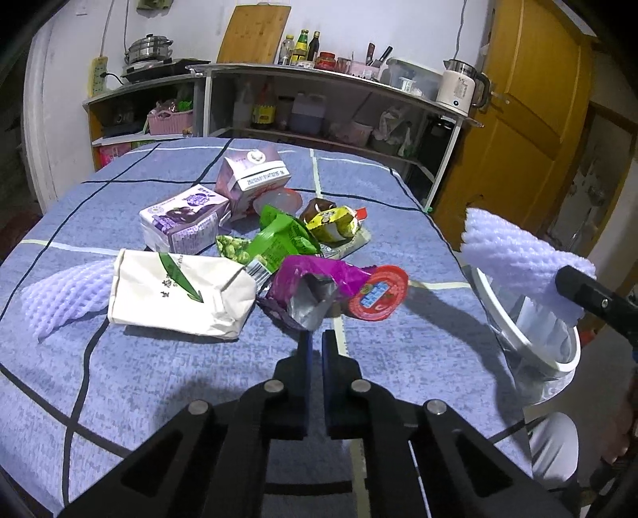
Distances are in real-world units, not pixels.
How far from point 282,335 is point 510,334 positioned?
0.232 m

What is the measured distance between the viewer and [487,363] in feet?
0.518

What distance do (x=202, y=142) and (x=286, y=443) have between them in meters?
0.514

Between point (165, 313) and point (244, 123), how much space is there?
1.216 m

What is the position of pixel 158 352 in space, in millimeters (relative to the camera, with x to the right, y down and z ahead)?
(-98, 49, 125)

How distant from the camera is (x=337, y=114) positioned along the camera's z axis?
1104 mm

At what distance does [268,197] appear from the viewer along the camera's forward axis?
0.207m

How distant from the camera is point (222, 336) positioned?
13.4 centimetres

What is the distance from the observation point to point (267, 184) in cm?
19.2

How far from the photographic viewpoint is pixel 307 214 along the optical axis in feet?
0.763

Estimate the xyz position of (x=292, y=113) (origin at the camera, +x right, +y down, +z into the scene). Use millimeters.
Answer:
(-113, -768, 991)

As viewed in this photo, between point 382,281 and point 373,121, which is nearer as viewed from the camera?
point 382,281

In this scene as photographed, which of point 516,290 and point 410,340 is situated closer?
point 516,290

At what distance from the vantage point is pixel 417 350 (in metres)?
0.160

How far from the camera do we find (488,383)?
0.144 m

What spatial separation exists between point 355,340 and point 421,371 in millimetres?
52

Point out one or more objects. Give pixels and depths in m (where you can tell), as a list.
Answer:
- blue checked table (158,377): 0.113 m
- yellow door (529,120)
- foam net (64,291)
- red jelly-cup lid (379,293): 0.163 m
- purple foil wrapper (307,287): 0.130 m
- white paper bag (179,291): 0.130 m
